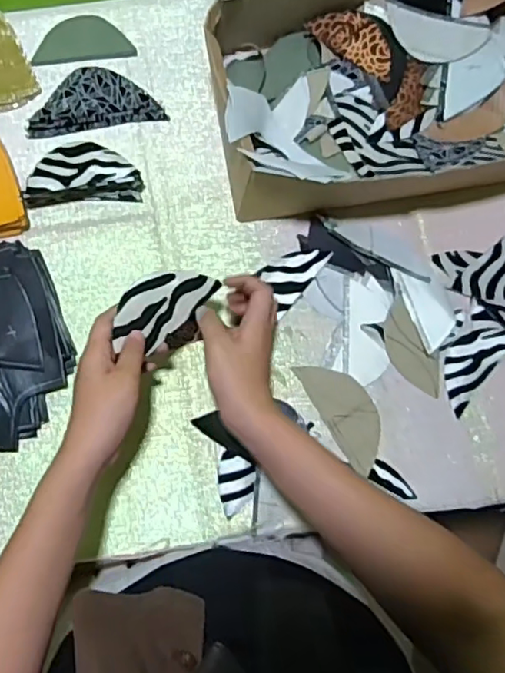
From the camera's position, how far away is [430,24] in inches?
23.17

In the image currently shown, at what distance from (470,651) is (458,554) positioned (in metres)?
0.05

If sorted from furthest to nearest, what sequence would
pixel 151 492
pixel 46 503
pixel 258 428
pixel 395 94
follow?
pixel 395 94, pixel 151 492, pixel 258 428, pixel 46 503

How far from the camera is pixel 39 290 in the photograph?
52.6cm

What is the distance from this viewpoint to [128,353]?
0.46 meters

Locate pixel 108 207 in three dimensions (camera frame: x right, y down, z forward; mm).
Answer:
(-151, -136, 579)

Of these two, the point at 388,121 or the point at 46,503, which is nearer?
the point at 46,503

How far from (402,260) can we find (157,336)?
0.877ft

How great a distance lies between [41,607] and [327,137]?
474 mm

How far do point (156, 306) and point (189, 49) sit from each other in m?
0.33

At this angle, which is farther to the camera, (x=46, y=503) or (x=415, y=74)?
(x=415, y=74)

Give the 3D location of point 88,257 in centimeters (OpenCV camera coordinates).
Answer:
(-16.9, -8.2, 57.0)

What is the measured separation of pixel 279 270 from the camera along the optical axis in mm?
591

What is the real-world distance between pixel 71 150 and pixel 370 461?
0.41 metres

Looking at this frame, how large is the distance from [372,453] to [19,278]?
0.37 m

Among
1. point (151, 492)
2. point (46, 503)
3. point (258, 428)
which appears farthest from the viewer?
point (151, 492)

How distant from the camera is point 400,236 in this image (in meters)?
0.62

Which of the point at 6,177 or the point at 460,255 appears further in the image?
the point at 460,255

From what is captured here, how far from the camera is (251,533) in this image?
21.08 inches

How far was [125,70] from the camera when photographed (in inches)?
24.52

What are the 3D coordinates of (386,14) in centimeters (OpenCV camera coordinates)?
(13.2, -32.6, 58.0)

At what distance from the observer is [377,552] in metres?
0.41

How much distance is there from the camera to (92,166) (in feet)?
1.78
